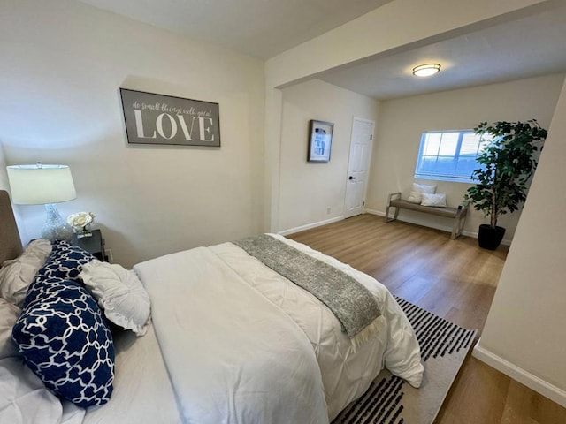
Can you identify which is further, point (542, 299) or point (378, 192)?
point (378, 192)

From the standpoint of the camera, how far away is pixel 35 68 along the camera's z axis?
5.68ft

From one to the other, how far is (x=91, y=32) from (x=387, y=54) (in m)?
2.46

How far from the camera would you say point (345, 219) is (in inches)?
187

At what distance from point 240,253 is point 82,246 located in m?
1.26

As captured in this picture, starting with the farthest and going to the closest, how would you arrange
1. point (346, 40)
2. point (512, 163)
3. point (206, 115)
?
point (512, 163), point (206, 115), point (346, 40)

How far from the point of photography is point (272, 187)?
3221 millimetres

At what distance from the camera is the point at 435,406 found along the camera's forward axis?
1.27 m

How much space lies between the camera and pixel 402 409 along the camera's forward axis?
1261mm

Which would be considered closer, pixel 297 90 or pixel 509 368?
pixel 509 368

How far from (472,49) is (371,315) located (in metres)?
2.98

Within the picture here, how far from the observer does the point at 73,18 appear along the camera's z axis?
1802 millimetres

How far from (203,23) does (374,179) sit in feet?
14.1

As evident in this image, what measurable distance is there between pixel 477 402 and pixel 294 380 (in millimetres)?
1266

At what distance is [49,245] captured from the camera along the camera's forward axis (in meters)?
1.33

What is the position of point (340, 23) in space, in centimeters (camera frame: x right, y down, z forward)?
(51, -168, 201)

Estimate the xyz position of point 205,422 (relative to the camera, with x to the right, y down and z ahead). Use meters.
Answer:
(-0.24, 0.65, 0.70)

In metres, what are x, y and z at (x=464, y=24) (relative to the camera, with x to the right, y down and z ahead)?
(1.14, -1.18, 1.42)

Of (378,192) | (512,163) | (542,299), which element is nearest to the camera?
(542,299)

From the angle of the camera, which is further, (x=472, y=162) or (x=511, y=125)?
(x=472, y=162)

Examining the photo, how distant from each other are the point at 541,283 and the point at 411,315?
36.6 inches

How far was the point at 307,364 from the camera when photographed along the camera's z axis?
0.93 m

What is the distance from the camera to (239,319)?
105 centimetres
